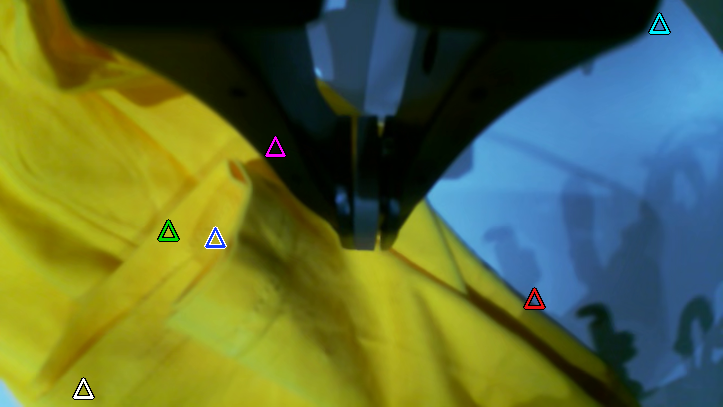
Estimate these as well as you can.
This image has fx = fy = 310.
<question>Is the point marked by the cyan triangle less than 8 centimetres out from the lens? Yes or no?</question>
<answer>no</answer>
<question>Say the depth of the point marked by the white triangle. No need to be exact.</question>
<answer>roughly 14 centimetres</answer>
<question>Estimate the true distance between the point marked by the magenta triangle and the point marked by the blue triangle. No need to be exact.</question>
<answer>roughly 9 centimetres</answer>
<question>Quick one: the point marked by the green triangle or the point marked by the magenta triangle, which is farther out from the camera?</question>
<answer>the point marked by the green triangle</answer>
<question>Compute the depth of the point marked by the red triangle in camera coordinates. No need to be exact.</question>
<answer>roughly 16 centimetres</answer>
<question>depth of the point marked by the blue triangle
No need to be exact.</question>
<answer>roughly 14 centimetres</answer>
